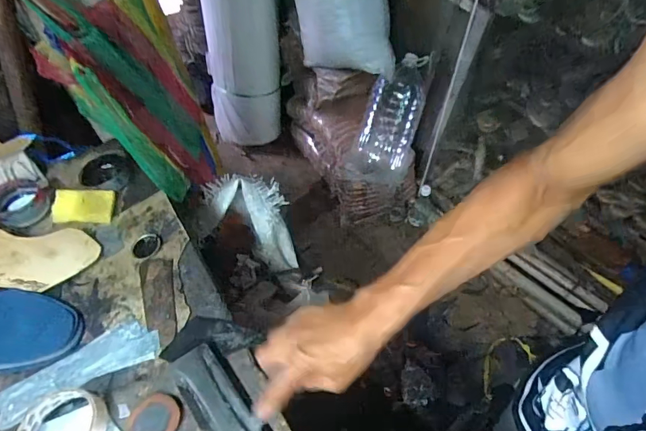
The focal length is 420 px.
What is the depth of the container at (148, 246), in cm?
62.7
